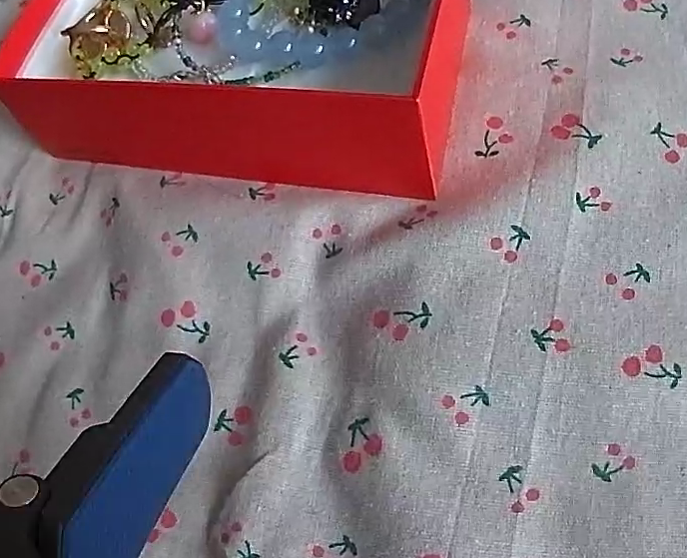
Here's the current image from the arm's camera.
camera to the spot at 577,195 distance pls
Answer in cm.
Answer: ~19.3 centimeters
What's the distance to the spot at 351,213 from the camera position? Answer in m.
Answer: ~0.214 meters
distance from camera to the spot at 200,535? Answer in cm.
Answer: ~18.4 centimeters
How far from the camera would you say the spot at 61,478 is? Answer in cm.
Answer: ~7.9 centimeters
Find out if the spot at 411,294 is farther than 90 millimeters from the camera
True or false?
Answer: True
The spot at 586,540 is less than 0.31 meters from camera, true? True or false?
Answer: True
